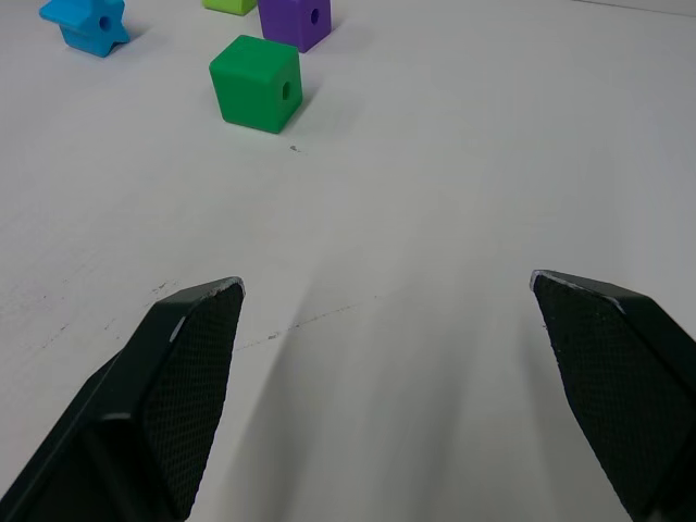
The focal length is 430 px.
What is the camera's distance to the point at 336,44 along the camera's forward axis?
9.60 inches

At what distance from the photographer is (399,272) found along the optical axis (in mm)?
148

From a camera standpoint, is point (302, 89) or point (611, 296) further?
point (302, 89)

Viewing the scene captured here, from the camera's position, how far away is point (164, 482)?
0.062 metres

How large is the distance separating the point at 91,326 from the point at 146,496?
0.098 meters

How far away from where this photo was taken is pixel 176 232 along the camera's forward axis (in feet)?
0.529

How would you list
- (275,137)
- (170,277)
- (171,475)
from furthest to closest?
(275,137) → (170,277) → (171,475)

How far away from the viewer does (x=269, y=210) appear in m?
0.167

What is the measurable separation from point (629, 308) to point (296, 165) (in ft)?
0.458

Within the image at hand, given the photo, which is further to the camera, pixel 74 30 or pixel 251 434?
pixel 74 30

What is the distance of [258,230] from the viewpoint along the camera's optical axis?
0.161m

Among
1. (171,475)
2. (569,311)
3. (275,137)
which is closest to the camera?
(171,475)

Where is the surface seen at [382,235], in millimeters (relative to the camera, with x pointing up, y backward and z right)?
(8, -158, 13)

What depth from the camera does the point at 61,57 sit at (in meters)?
0.238

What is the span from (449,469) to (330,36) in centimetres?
23.4

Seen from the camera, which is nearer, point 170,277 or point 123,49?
point 170,277

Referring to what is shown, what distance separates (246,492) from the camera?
10.8 centimetres

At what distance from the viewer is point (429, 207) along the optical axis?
166mm

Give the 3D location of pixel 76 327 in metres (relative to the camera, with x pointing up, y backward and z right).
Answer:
(-0.023, -0.139, -0.089)

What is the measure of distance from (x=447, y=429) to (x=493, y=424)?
0.042 feet

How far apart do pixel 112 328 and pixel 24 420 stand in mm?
33

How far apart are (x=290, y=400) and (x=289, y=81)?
135 millimetres

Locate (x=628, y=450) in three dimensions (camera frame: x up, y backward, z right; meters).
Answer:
(-0.032, -0.070, 0.046)
